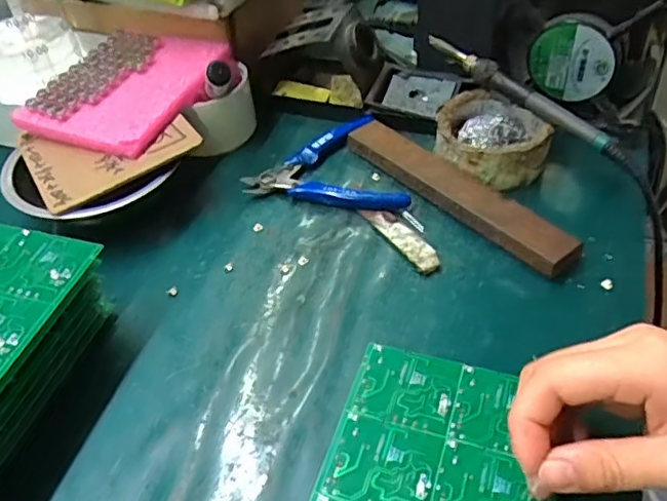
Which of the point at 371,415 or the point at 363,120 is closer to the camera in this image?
the point at 371,415

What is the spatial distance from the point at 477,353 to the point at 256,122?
29.7 centimetres

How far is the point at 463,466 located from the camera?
288mm

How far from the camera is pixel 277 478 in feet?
0.98

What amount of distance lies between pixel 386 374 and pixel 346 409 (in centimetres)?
3.0

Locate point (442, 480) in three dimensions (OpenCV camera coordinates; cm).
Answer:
(5.1, 10.8, 28.5)

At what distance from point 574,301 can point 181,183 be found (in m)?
0.30

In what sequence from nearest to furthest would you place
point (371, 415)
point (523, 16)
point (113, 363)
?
point (371, 415)
point (113, 363)
point (523, 16)

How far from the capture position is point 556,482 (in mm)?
246

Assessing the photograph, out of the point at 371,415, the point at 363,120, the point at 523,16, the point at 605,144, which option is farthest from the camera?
the point at 363,120

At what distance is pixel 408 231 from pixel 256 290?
0.11m

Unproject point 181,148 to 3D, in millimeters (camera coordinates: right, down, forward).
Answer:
(-109, -73, 435)

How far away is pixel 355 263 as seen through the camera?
40.4 centimetres

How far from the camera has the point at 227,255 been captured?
16.62 inches

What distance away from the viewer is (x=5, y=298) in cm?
31.7

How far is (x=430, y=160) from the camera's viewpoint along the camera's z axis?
45.4 centimetres

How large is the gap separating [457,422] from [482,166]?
0.20 meters

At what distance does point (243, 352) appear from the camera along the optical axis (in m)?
0.36

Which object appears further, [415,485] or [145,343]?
[145,343]

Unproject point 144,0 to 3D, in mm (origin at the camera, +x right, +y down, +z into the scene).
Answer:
(-156, -206, 500)

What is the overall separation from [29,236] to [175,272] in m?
0.09

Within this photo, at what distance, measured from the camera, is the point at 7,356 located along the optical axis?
291mm
